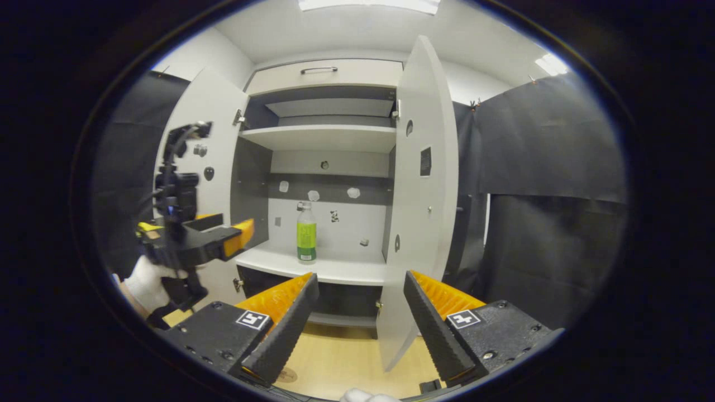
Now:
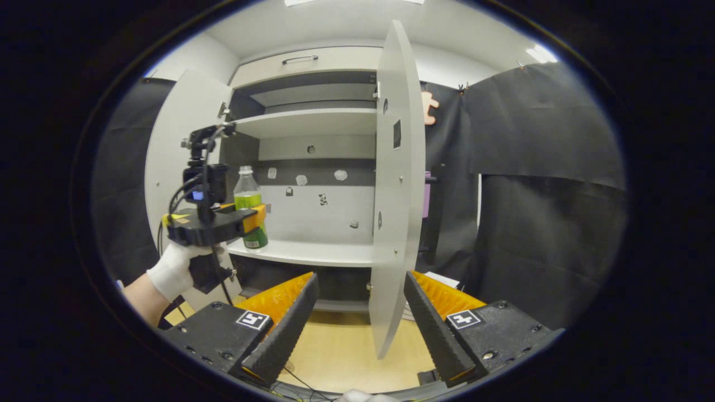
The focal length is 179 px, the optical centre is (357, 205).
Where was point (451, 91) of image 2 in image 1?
[463, 107]
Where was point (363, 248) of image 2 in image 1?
[374, 267]
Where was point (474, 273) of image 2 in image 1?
[478, 290]
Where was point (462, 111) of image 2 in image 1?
[474, 129]
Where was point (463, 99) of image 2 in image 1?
[474, 116]
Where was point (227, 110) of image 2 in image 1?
[242, 118]
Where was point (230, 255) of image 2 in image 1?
[237, 267]
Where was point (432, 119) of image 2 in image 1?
hidden
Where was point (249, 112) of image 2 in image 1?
[264, 122]
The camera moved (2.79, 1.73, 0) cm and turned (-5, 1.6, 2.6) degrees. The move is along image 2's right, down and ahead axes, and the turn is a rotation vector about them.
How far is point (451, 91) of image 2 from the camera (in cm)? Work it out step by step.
Match in image 1: (463, 107)
Lens distortion: too large to triangulate
Estimated depth ≈ 82.1 cm
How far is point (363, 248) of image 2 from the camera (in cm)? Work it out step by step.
Match in image 1: (374, 267)
Lens distortion: too large to triangulate
Estimated depth ≈ 54.9 cm
